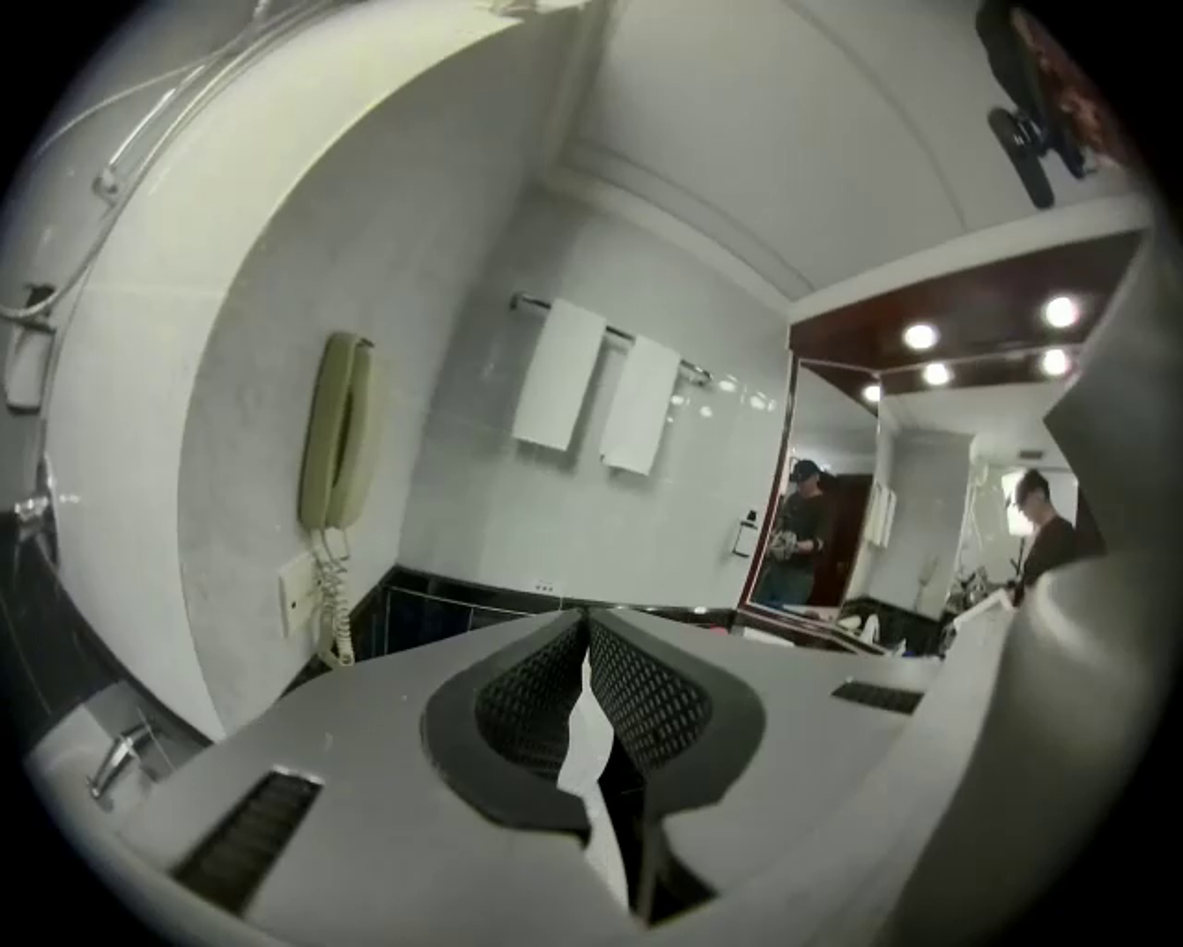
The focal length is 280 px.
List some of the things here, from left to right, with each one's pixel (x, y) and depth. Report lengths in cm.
- green wall telephone: [341, 446]; 24.0 cm
- white towel: [561, 368]; 62.4 cm
- white towel: [634, 428]; 68.2 cm

